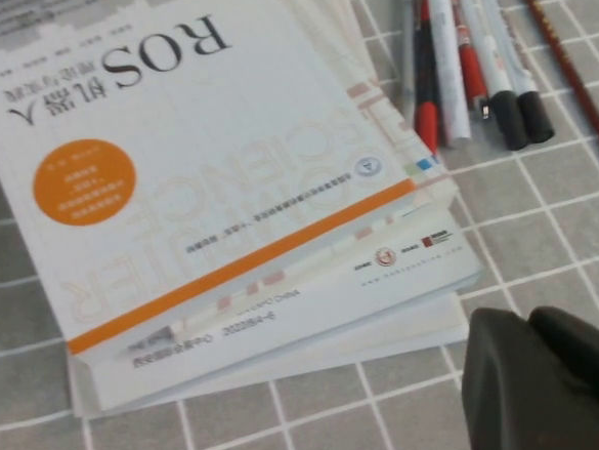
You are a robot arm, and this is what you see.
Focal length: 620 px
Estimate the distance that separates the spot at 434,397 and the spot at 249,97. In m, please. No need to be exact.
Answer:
0.19 meters
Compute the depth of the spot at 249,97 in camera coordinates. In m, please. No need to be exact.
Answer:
0.35 meters
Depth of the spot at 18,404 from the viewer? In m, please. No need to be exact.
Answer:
0.31 meters
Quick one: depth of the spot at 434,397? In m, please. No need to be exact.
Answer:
0.32 meters
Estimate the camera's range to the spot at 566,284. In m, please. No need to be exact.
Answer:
0.36 meters
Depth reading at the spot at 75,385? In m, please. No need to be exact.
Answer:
0.32 meters
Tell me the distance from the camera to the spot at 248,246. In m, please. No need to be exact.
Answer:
0.30 meters
